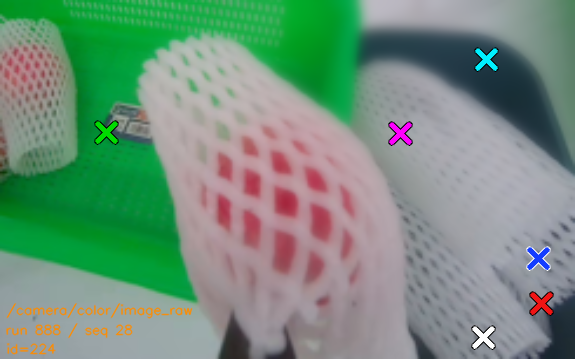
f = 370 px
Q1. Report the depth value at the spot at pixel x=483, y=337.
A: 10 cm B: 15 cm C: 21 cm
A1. C

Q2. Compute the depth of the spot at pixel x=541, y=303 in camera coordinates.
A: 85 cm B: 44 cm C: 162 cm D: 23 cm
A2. D

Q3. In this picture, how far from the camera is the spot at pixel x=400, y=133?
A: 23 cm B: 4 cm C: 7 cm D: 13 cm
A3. A

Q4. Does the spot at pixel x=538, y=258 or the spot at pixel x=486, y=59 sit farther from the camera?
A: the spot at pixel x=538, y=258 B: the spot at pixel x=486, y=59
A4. B

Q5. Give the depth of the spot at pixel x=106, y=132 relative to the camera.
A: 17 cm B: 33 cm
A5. B

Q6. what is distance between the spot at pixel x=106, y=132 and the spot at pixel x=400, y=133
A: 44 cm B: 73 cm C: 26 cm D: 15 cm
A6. C

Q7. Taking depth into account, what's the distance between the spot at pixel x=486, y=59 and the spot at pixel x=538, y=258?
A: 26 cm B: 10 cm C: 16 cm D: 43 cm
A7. C

